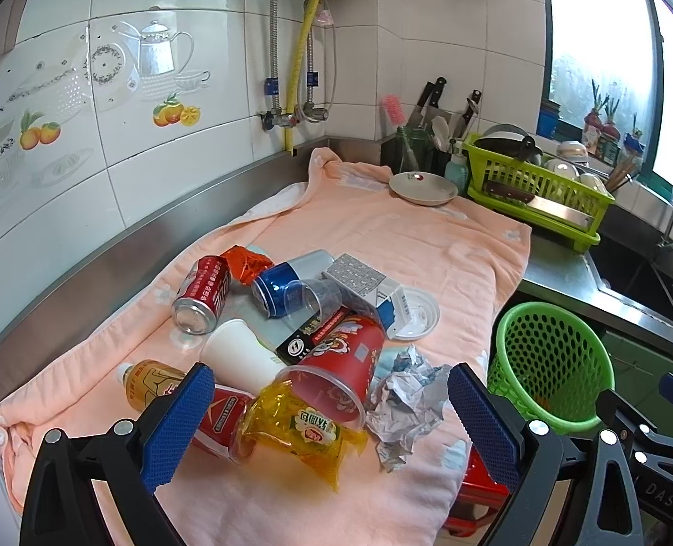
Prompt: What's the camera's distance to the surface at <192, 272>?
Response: Estimated at 37.2 cm.

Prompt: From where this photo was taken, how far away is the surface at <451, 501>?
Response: About 20.0 cm.

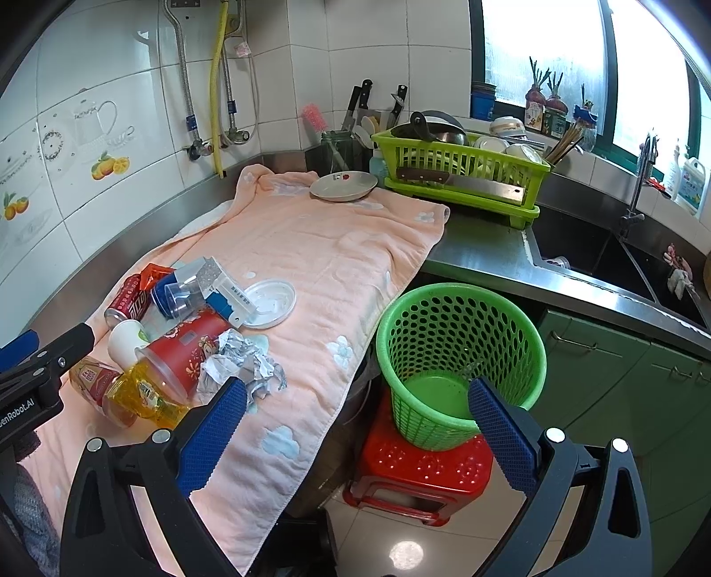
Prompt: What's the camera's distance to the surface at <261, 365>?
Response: Estimated at 23.1 cm.

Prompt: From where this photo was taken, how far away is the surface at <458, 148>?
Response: About 49.5 cm.

